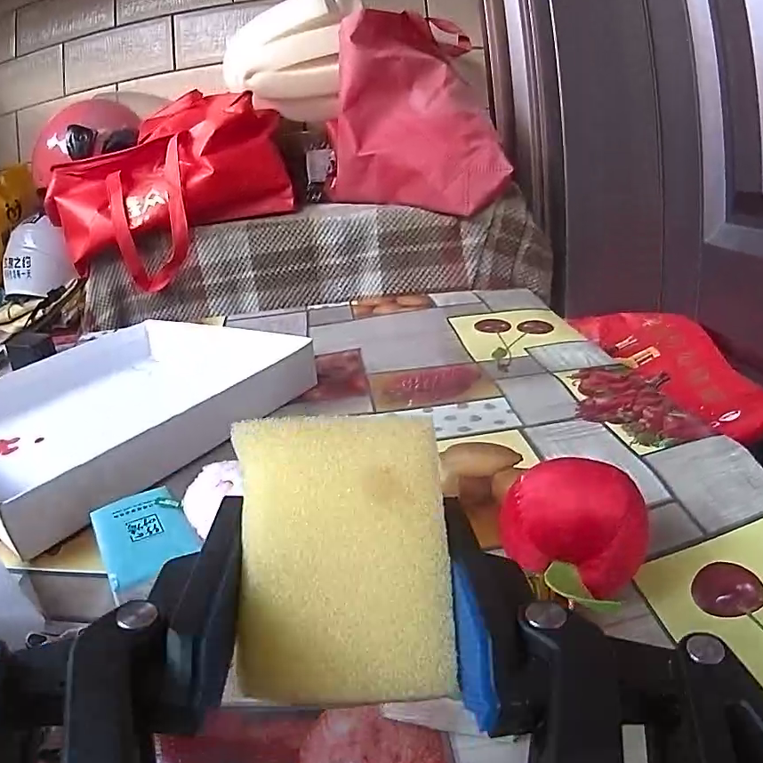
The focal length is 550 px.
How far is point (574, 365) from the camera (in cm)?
47.8
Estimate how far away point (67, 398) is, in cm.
51.0
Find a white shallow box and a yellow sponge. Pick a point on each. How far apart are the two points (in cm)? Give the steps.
White shallow box: pixel (78, 431), depth ≈ 43.5 cm
Yellow sponge: pixel (345, 596), depth ≈ 9.0 cm
Gap in the image plane ≈ 22.8 cm
Depth gap = 43.5 − 9.0 = 34.5 cm
Straight-line distance = √(gap in the image plane² + depth gap²) = √(22.8² + 34.5²) = 41.4 cm
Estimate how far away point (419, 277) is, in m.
0.790
